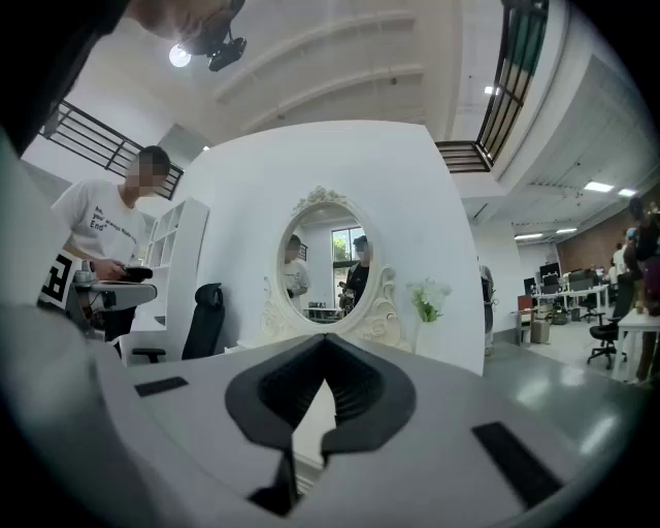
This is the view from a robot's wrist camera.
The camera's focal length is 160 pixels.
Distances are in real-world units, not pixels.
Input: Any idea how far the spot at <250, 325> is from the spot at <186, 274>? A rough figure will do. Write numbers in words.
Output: Eighty-six centimetres.
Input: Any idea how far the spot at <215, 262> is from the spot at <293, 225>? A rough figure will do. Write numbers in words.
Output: Seventy-nine centimetres.
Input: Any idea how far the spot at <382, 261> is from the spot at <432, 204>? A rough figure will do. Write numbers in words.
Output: Thirty-five centimetres.
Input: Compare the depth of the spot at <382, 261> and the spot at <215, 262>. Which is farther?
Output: The spot at <215, 262>.
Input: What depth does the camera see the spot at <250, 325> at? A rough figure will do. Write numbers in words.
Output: Eighty-two centimetres.
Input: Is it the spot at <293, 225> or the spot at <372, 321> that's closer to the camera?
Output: The spot at <372, 321>.
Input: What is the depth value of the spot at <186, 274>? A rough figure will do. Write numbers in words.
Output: One hundred eight centimetres.
